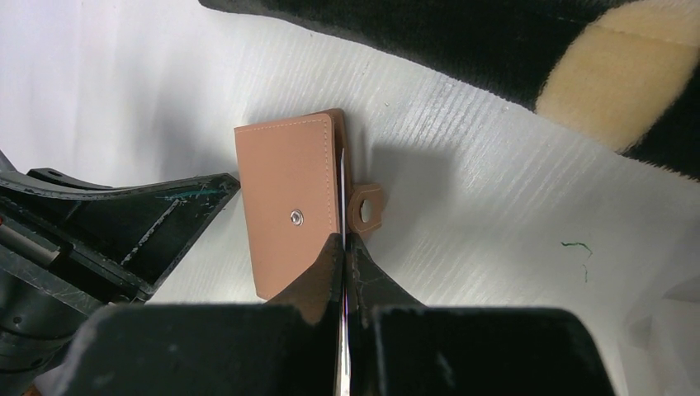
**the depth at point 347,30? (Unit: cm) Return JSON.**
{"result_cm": 16.0}

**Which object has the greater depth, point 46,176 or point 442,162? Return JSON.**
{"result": "point 46,176"}

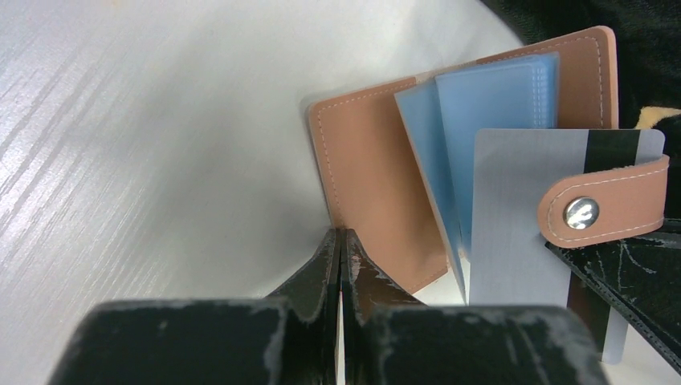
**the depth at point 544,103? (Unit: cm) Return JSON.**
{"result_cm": 11.7}

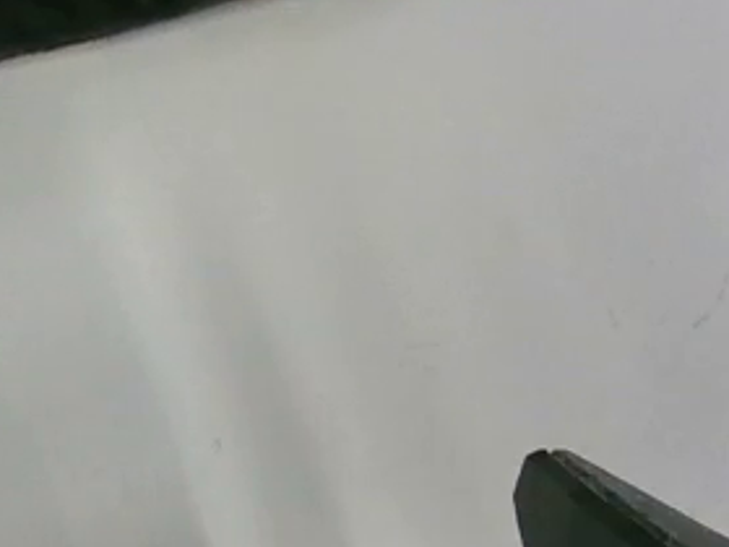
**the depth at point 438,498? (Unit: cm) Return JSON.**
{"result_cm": 30.6}

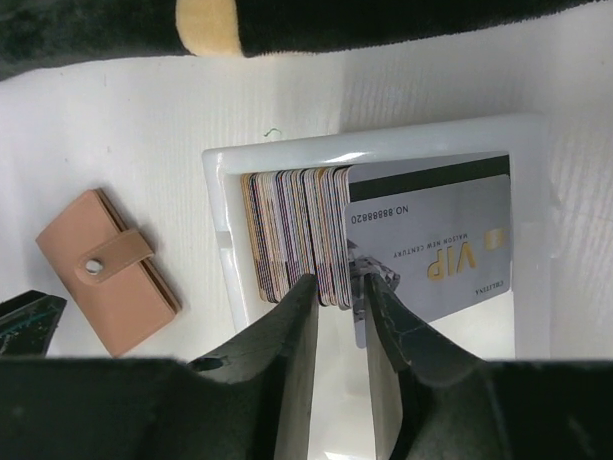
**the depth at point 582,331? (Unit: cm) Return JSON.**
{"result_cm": 19.3}

